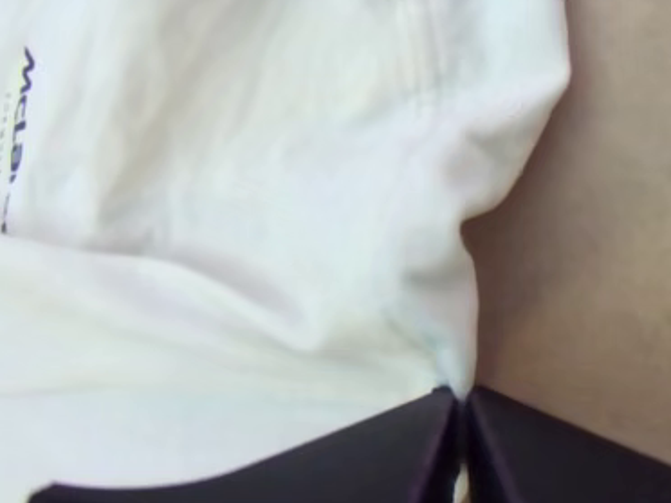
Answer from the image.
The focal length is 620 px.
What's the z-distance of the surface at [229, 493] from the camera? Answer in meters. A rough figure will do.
0.05 m from the camera.
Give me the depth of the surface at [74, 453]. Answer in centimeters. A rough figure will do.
Its depth is about 17 cm.
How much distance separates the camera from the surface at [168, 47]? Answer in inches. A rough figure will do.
About 6 in.
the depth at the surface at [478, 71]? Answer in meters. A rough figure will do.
It's roughly 0.13 m from the lens.
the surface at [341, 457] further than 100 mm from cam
no
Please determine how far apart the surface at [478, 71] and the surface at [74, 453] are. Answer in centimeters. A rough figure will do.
It comes to 15 cm.
